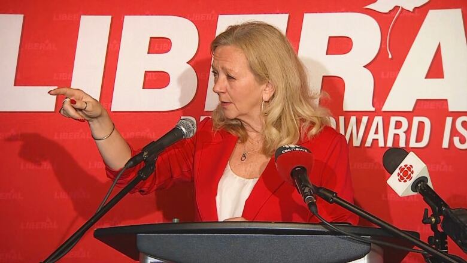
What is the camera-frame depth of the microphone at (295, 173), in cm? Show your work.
Edges: (305, 147), (311, 211)
Actual size across the view ≈ 9.9 cm
Size in the image = √((311 − 305)² + (211 − 147)²) = 64 px
Focal length ≈ 2200 px
Distance from the camera = focal length × actual size ÷ size in the image = 2200 × 9.9 ÷ 64 = 340.3 cm
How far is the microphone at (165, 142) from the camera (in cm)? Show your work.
Edges: (124, 166), (196, 127)
Actual size across the view ≈ 13.3 cm
Size in the image = √((196 − 124)² + (166 − 127)²) = 82 px
Distance from the camera = focal length × actual size ÷ size in the image = 2200 × 13.3 ÷ 82 = 356.8 cm
